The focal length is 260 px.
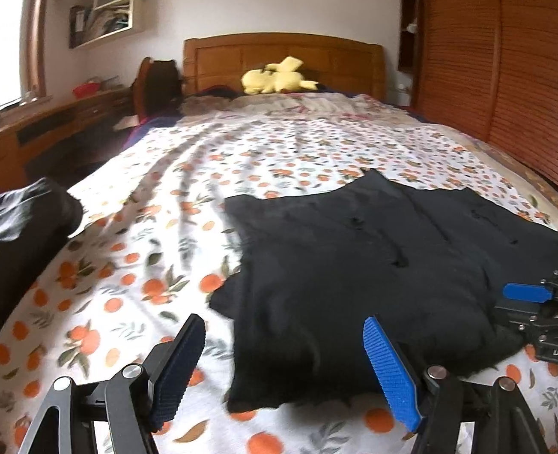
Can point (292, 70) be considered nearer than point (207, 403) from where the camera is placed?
No

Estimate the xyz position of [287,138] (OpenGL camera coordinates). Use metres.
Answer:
(0.023, 0.264, -0.756)

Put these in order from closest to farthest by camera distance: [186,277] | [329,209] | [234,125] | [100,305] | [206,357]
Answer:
1. [206,357]
2. [100,305]
3. [186,277]
4. [329,209]
5. [234,125]

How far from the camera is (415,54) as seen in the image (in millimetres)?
1329

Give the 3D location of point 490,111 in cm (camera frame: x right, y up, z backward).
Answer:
(99.0, 57.9, -85.7)

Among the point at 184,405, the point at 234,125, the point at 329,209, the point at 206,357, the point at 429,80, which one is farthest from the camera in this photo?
the point at 429,80

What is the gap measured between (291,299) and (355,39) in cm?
219.5

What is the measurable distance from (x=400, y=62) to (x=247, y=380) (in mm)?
2381

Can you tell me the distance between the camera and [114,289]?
23.3 centimetres

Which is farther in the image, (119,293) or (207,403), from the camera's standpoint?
(119,293)

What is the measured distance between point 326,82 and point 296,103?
0.499 metres

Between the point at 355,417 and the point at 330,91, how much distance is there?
1798mm

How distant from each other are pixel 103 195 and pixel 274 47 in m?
1.686

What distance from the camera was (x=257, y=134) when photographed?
800mm

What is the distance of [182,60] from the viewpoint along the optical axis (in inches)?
61.20

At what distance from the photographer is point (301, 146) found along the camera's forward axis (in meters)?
0.696

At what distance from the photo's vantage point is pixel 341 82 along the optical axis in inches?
66.93

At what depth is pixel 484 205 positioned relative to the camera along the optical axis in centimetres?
38.3

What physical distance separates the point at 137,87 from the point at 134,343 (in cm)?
122.1

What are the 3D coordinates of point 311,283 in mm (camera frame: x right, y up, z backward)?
(22, -38, -176)

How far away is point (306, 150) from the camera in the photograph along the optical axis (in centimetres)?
66.6

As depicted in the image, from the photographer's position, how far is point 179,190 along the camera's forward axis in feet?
1.404

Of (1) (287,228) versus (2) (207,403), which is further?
(1) (287,228)
